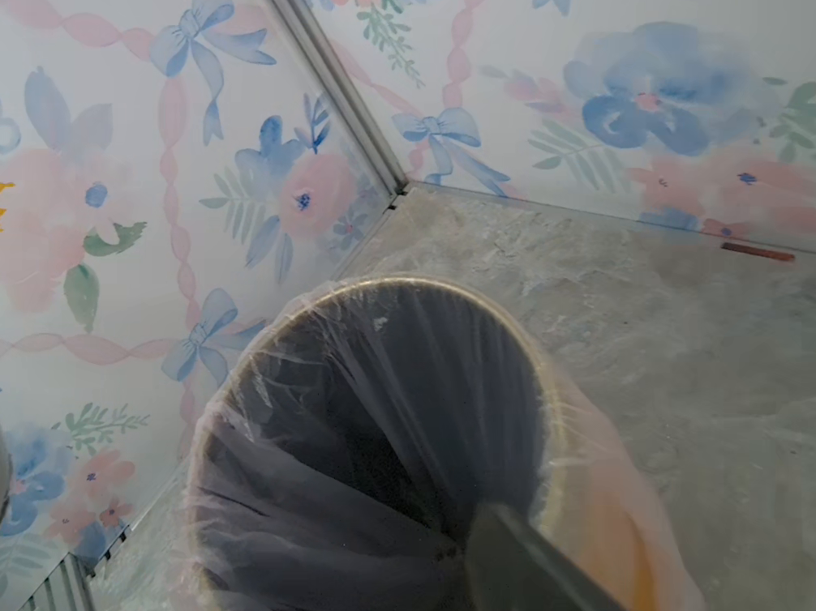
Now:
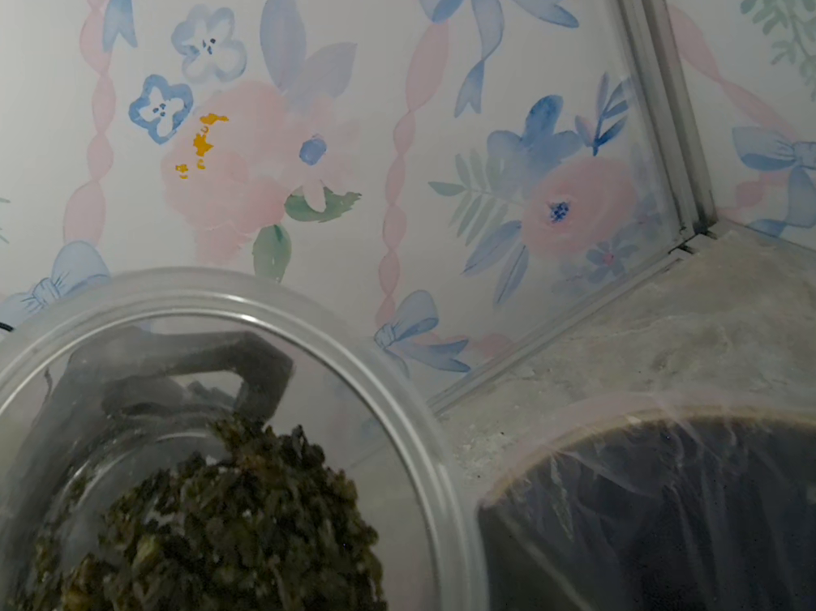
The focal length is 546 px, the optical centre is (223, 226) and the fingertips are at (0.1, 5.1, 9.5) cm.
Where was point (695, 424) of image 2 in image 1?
[321, 306]
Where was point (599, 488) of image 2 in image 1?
[281, 367]
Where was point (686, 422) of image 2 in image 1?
[316, 307]
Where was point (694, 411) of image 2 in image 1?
[319, 299]
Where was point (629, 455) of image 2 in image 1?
[295, 340]
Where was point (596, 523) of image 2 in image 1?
[287, 392]
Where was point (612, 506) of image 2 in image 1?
[294, 377]
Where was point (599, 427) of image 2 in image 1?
[276, 328]
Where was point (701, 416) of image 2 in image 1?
[322, 300]
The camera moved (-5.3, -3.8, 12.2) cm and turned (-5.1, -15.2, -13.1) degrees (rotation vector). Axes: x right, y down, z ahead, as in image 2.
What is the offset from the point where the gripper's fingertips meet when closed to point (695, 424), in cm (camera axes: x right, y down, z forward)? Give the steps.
In image 1: (321, 306)
Lens distortion: small
Without the rotation = (321, 306) rotated by (5.1, 15.2, 13.1) degrees = (461, 300)
Shift in x = 461 − 695 = -234 px
Pixels from centre = 461 − 223 = 238 px
Depth = (focal length × move right − pixels from centre × move ahead) ÷ shift = (546 × (-5.3) − 238 × 12.2) ÷ (-234) = (-2893.8 − 2903.6) ÷ (-234) = -5797.4 ÷ (-234) = 24.8 cm
Right of the camera ≈ 21.6 cm
Down from the camera ≈ 8.4 cm
From the fingertips = (right, down, depth) − fingertips = (21.6, 8.4, 24.8) − (0.1, 5.1, 9.5) = (21.5, 3.3, 15.3) cm
Is that point where the fingertips would close? no
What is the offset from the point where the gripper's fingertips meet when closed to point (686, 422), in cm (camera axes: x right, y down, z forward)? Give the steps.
In image 1: (316, 307)
Lens distortion: small
Without the rotation = (316, 307) rotated by (5.1, 15.2, 13.1) degrees = (455, 300)
Shift in x = 455 − 686 = -231 px
Pixels from centre = 455 − 223 = 232 px
Depth = (focal length × move right − pixels from centre × move ahead) ÷ shift = (546 × (-5.3) − 232 × 12.2) ÷ (-231) = (-2893.8 − 2830.4) ÷ (-231) = -5724.2 ÷ (-231) = 24.8 cm
Right of the camera ≈ 21.2 cm
Down from the camera ≈ 8.3 cm
From the fingertips = (right, down, depth) − fingertips = (21.2, 8.3, 24.8) − (0.1, 5.1, 9.5) = (21.1, 3.2, 15.3) cm
Is that point where the fingertips would close? no
